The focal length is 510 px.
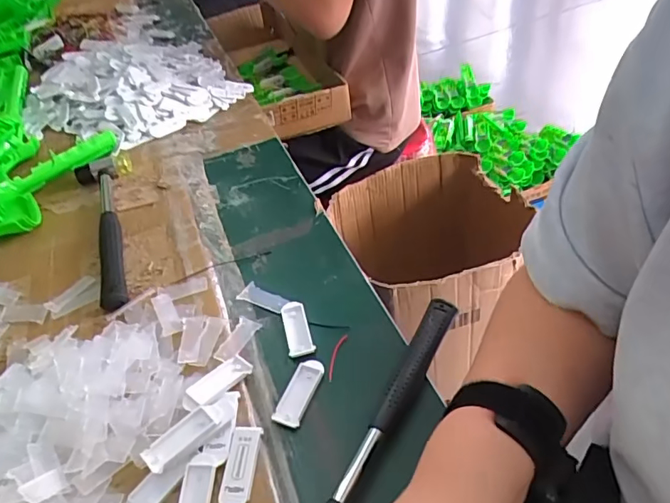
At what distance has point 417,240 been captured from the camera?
1.162 meters

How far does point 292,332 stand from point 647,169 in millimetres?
292

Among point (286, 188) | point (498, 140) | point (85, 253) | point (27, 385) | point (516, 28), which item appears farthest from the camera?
point (516, 28)

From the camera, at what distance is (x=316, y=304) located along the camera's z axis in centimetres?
46.0

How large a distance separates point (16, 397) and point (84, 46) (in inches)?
28.72

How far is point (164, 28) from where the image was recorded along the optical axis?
40.64 inches

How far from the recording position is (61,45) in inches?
35.45

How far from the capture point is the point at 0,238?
1.831ft

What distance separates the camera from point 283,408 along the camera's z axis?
386 millimetres

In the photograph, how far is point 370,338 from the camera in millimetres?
425

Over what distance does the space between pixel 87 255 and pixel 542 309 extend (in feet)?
1.464

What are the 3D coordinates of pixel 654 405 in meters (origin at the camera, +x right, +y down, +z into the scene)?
(0.143, 0.069, 0.226)

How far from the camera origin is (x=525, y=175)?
4.960 ft

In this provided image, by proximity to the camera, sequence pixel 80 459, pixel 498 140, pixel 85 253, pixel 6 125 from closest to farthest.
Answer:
1. pixel 80 459
2. pixel 85 253
3. pixel 6 125
4. pixel 498 140

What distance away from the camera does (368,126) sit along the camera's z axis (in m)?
0.912

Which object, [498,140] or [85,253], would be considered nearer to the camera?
[85,253]

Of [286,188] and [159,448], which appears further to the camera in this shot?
[286,188]

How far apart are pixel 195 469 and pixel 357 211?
2.513 feet

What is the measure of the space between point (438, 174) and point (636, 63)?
798 mm

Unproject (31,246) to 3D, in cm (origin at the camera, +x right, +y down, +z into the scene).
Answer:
(-33.5, -0.5, 55.9)

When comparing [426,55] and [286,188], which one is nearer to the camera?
[286,188]

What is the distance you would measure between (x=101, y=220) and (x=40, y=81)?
0.384m

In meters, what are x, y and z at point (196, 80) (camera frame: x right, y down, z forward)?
(-0.215, -0.266, 0.787)
